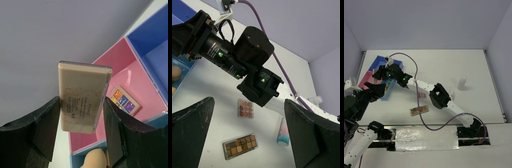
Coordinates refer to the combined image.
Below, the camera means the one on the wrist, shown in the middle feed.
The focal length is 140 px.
How far does the camera sit from the square palette seen at [245, 107]? I need it in m. A rough figure will do.
Answer: The camera is 0.54 m from the square palette seen at [245, 107].
At what distance from the camera does the tube seen at [283, 135] appear? I need it in m. A rough figure will do.
Answer: About 0.56 m.
How big is the depth gap between the spot at [322, 13] and the spot at [196, 149]? I need it in m. A rough figure will do.
Answer: Depth difference is 0.61 m.
Of the spot at [307, 103] and the spot at [328, 109], which has the smaller depth?
Answer: the spot at [307, 103]
